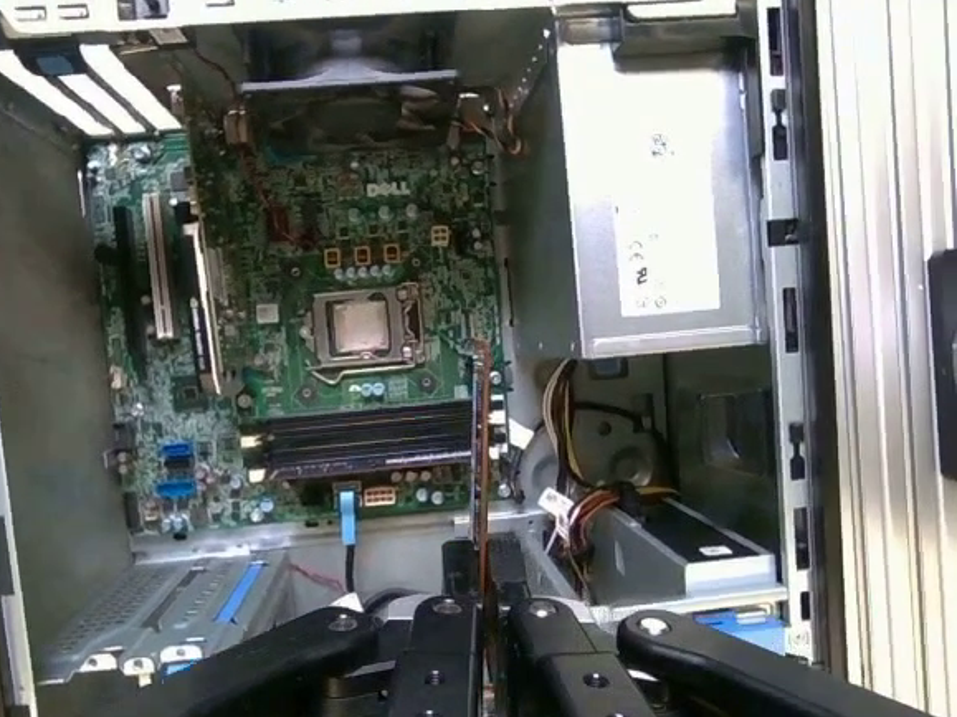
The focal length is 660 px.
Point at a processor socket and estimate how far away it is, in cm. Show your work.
Location: (367, 329)
Edges: (309, 334), (422, 324)
Span in pixels = sqrt((422 - 309)^2 + (334 - 324)^2) = 113 px
Real span: about 7.1 cm
Distance from the camera = focal length * real span / span in pixels = 660 * 7.1 / 113 = 41.5 cm
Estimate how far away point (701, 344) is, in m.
0.276
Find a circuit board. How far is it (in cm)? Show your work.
Location: (326, 243)
Edges: (106, 332), (497, 303)
Span in pixels = sqrt((497 - 106)^2 + (332 - 303)^2) = 392 px
Real span: about 24.3 cm
Distance from the camera = focal length * real span / span in pixels = 660 * 24.3 / 392 = 40.9 cm
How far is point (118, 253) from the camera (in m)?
0.394
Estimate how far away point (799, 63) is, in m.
0.260
